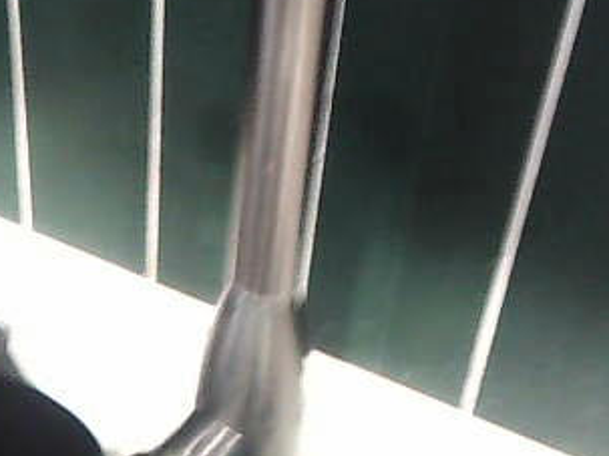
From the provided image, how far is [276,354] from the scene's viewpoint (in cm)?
30.3

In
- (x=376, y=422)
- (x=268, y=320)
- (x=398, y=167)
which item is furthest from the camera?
(x=376, y=422)

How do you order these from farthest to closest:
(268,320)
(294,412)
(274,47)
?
(294,412) → (268,320) → (274,47)

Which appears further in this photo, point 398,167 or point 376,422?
point 376,422

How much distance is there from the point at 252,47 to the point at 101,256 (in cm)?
22.2

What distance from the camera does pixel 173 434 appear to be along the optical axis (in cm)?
31.3

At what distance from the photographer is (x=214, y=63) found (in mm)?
363

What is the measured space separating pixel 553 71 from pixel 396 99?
0.056 meters

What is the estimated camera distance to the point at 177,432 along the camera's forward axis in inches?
12.36

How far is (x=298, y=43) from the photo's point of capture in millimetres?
246

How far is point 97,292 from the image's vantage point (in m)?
0.437

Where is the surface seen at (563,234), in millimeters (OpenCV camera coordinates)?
(90, 2, 332)

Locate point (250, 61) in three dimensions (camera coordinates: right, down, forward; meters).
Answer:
(-0.015, -0.047, 0.253)

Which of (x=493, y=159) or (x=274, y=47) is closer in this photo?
(x=274, y=47)

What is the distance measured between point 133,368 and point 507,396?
0.177 meters

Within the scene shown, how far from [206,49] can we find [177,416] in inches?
7.11

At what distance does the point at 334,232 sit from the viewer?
376 mm

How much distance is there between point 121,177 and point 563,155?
0.196 m

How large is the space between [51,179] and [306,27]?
23.2 centimetres

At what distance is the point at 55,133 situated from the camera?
1.382 feet

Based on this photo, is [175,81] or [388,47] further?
[175,81]

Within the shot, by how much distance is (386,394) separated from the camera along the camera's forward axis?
39.8 cm

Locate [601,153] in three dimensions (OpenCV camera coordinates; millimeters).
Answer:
(97, -25, 313)
